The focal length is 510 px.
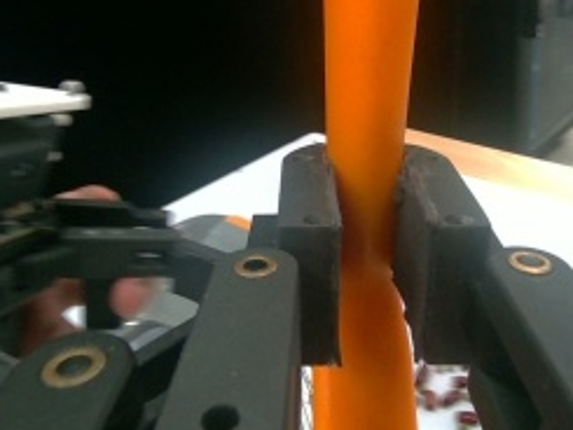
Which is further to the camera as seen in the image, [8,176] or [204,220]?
[204,220]

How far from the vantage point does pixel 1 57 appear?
93.2 cm

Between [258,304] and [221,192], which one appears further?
[221,192]

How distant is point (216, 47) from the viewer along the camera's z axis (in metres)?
1.238

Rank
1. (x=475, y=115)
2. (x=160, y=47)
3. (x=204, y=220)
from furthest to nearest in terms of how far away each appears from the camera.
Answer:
(x=475, y=115) → (x=160, y=47) → (x=204, y=220)

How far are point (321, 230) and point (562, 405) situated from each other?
3.9cm

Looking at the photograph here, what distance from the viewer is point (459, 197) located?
8.3 cm

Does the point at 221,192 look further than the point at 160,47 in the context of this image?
No

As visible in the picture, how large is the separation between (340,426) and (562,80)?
73.41 inches

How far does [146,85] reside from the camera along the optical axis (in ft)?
3.709

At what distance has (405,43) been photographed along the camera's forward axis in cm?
8.7

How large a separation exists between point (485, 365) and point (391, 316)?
0.99 inches

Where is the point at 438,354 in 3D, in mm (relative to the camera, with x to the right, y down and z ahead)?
(25, 23, 83)

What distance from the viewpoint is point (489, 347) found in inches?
2.95

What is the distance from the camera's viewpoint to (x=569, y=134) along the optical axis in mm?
1922

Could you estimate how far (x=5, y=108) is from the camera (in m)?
0.184

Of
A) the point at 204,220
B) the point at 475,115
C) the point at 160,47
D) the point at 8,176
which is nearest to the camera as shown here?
the point at 8,176

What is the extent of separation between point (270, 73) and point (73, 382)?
1.387 m

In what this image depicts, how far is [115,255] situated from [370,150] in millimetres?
147

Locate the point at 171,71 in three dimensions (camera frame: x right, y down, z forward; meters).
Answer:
(-0.259, -0.329, 1.168)

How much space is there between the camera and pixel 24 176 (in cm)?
20.4

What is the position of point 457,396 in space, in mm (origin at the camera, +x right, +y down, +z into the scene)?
(100, 106, 293)
